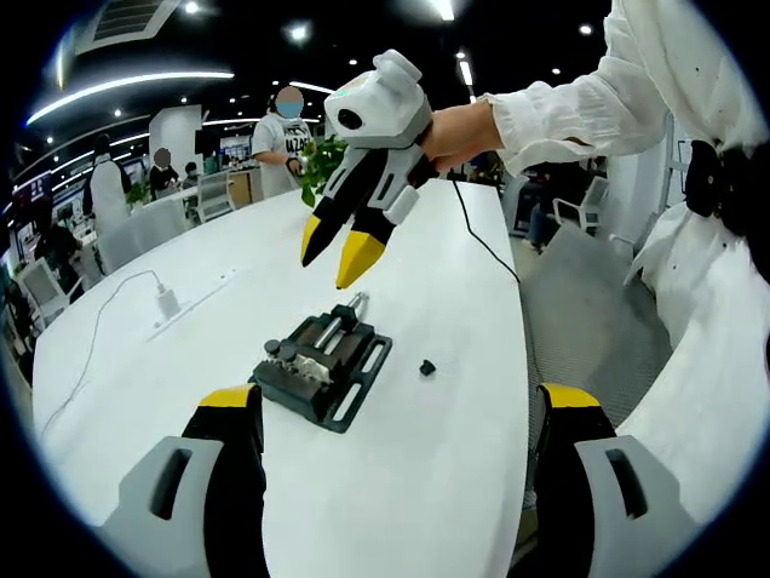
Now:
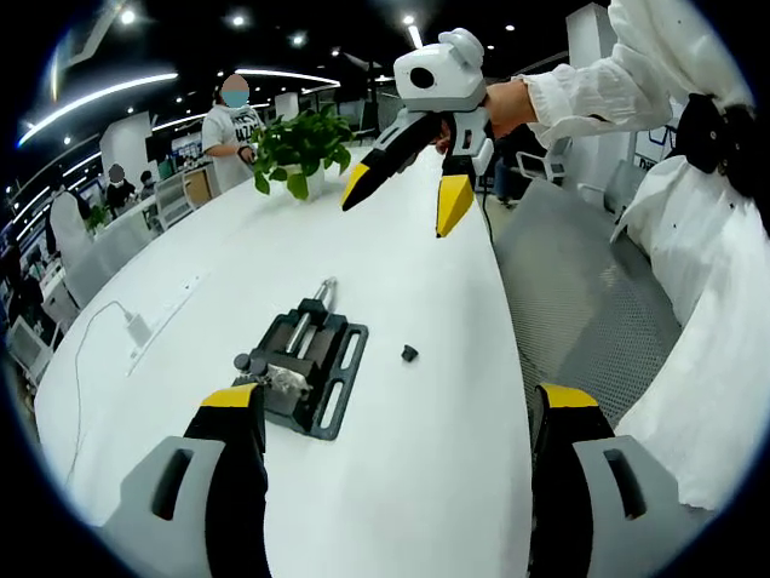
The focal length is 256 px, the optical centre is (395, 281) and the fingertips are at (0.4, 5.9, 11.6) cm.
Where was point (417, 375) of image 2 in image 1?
[432, 388]
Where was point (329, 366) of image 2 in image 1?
[351, 368]
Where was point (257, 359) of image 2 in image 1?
[286, 347]
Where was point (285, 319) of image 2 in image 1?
[316, 320]
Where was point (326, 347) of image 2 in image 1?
[352, 349]
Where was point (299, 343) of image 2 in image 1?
[327, 342]
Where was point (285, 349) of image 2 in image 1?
[313, 344]
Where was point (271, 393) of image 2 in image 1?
[294, 379]
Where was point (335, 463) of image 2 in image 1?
[343, 457]
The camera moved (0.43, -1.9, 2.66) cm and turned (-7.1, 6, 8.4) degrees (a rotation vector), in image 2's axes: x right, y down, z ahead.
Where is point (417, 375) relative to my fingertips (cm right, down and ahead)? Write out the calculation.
Same point in image 1: (432, 388)
Lens distortion: too large to triangulate
Depth ≈ 26.6 cm
Right of the camera ≈ 2.4 cm
Down from the camera ≈ 10.3 cm
Offset = (right, down, depth) - fingertips = (2.4, 10.3, 26.6) - (0.4, 5.9, 11.6) = (2.0, 4.4, 15.0) cm
Between the fingers? no
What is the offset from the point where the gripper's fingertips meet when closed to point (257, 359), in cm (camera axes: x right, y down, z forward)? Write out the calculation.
Same point in image 1: (286, 347)
Lens distortion: too large to triangulate
Depth ≈ 20.8 cm
Right of the camera ≈ -13.0 cm
Down from the camera ≈ 7.4 cm
Offset = (right, down, depth) - fingertips = (-13.0, 7.4, 20.8) - (0.4, 5.9, 11.6) = (-13.4, 1.5, 9.2) cm
Between the fingers? no
